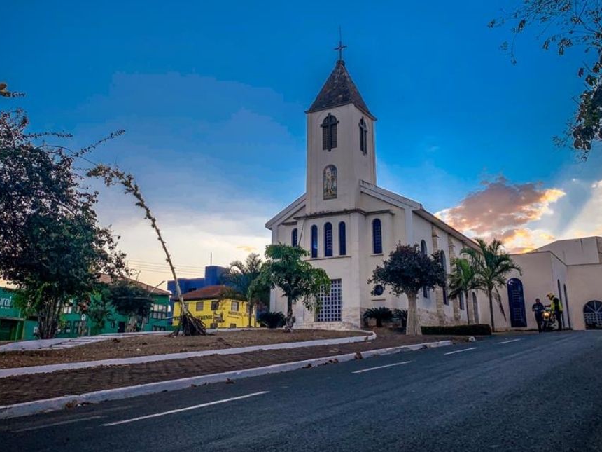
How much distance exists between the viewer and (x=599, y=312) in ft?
161

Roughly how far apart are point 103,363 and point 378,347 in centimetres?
939

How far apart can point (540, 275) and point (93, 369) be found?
4582cm

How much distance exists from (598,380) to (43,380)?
9778mm

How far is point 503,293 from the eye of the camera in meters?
49.9

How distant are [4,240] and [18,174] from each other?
6.09 feet

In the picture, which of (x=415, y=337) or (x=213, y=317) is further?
(x=213, y=317)

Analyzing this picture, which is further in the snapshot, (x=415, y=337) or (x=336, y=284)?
(x=336, y=284)

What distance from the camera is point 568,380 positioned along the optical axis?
25.6 ft

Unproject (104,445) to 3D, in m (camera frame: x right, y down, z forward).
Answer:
(-1.90, 2.12, 4.69)

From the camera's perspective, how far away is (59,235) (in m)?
12.4

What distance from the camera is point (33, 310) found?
93.8ft

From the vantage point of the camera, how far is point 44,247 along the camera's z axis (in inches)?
473

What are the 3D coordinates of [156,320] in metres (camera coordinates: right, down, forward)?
(-19.29, 12.60, 64.90)

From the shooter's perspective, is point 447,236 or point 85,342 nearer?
point 85,342

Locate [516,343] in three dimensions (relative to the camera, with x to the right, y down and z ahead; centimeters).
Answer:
(733, 401, 1690)

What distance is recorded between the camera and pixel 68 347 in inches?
743

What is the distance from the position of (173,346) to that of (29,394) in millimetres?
9192

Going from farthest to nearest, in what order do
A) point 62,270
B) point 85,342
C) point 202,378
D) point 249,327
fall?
point 249,327, point 85,342, point 62,270, point 202,378

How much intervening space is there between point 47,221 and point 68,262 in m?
1.28

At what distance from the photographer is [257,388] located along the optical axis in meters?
8.42

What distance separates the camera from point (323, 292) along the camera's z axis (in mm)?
30092

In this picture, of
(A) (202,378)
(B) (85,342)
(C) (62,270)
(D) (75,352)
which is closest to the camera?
(A) (202,378)
